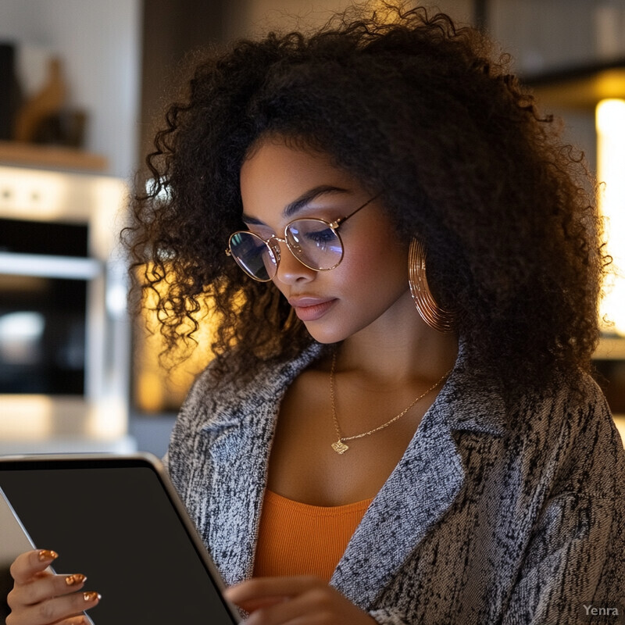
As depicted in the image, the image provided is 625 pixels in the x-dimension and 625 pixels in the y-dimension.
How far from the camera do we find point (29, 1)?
295cm

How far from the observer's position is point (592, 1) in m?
2.76

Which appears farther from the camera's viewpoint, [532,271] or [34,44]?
[34,44]

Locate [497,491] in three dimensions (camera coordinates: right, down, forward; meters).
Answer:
(0.22, 0.22, 1.07)

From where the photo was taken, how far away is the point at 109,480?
0.82m

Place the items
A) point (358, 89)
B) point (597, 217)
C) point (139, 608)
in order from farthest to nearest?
1. point (597, 217)
2. point (358, 89)
3. point (139, 608)

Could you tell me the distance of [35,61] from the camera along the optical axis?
2.95m

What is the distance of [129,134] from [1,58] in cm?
47

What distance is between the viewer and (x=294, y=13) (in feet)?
9.63

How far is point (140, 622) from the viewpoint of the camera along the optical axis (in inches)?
32.9

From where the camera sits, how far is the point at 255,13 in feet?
9.87

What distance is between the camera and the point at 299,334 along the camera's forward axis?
4.40 feet

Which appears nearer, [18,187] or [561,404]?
[561,404]

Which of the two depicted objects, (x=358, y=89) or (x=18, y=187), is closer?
(x=358, y=89)

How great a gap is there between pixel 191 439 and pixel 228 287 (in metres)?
0.25

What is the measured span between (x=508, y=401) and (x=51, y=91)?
2.31 meters

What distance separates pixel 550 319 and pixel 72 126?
2272 millimetres

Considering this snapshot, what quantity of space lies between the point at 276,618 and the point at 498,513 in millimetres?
399

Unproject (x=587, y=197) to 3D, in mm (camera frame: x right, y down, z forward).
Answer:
(369, -155, 1192)

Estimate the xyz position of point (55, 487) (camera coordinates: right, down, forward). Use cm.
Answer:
(-24, 16, 82)

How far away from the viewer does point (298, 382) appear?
1289 mm

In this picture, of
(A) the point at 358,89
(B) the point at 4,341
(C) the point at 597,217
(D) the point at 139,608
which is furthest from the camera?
(B) the point at 4,341

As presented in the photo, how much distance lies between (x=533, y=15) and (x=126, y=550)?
2.49m
